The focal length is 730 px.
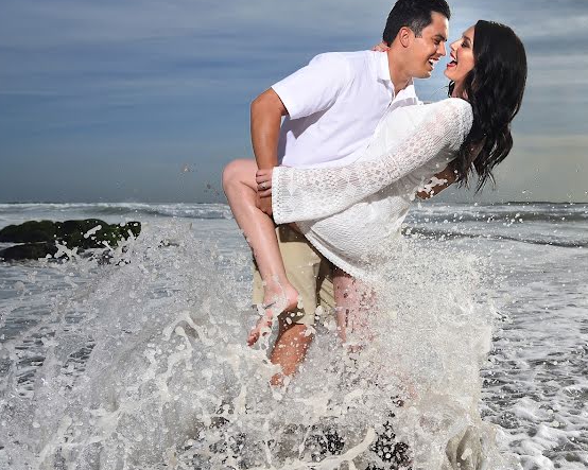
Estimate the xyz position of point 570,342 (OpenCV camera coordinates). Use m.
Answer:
(2.47, 0.96, 6.48)

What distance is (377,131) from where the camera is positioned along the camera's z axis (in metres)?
3.17

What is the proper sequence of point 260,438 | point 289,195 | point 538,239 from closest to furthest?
point 289,195, point 260,438, point 538,239

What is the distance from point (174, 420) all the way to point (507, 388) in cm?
240

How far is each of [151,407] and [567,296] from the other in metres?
6.20

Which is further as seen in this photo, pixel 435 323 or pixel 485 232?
pixel 485 232

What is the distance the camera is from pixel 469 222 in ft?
72.7

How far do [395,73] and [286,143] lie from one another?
23.1 inches

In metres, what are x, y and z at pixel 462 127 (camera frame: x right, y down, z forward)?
(0.71, -0.45, 3.06)

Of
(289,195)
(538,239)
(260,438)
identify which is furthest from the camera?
(538,239)

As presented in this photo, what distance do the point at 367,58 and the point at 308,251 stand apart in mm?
928

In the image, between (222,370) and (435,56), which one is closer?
(435,56)

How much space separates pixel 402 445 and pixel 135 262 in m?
1.68

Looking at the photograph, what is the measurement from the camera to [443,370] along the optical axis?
3.73m

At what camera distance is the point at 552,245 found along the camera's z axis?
15.6 meters

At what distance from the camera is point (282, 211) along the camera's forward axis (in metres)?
3.11

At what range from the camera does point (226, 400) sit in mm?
4470

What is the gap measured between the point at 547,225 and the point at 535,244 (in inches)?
245

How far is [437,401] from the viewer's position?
3489 mm

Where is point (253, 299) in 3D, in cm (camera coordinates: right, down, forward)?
(-19, 31, 351)

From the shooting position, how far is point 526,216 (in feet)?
81.4

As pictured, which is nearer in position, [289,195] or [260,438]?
[289,195]

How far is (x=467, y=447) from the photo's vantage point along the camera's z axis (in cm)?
347
